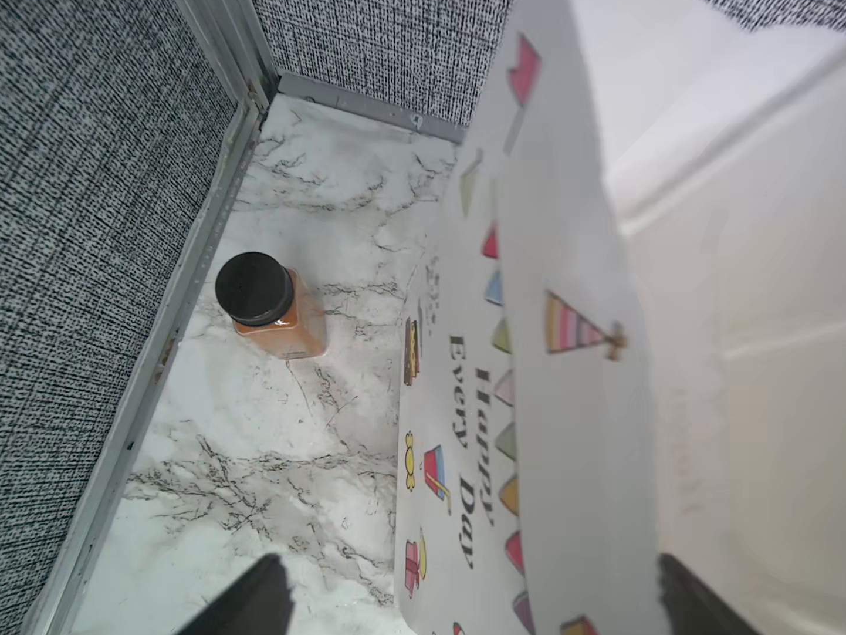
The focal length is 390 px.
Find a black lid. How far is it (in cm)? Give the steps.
Position in the image: (254, 293)
Opposite edges: (227, 262), (281, 316)
Span in pixels = √((281 - 227)² + (316 - 262)²) = 76 px
Real span ≈ 4.6 cm
Depth = focal length × real span / span in pixels = 390 × 4.6 / 76 = 23.6 cm
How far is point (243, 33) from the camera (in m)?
0.368
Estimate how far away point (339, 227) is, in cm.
37.0
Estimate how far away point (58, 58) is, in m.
0.259
